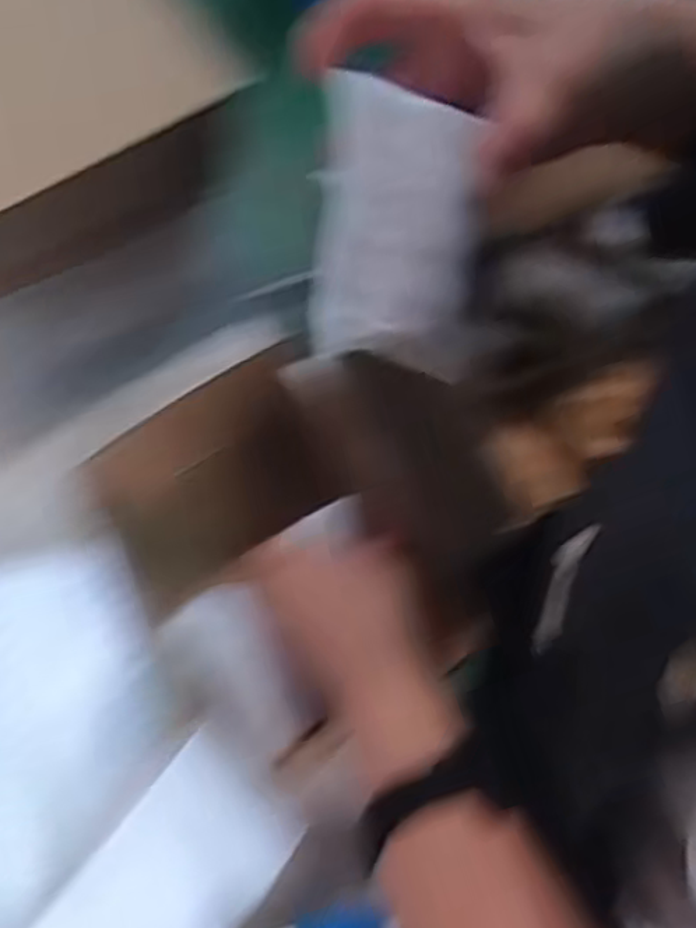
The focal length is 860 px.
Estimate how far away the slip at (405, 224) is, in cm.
32.7
